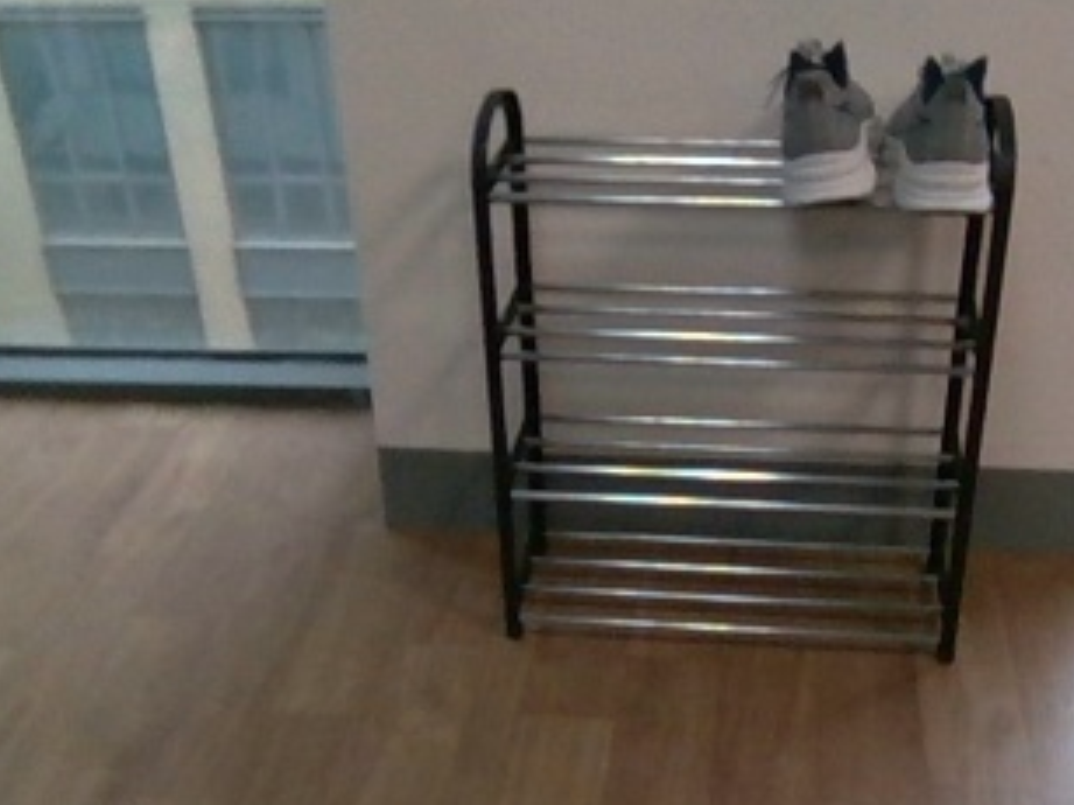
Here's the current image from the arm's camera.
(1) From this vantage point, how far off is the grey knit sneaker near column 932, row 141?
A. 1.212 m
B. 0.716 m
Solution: A.
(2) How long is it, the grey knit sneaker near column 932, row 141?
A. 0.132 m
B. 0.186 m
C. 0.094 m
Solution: A.
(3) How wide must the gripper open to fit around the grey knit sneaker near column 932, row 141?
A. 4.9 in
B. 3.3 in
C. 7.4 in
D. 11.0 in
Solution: B.
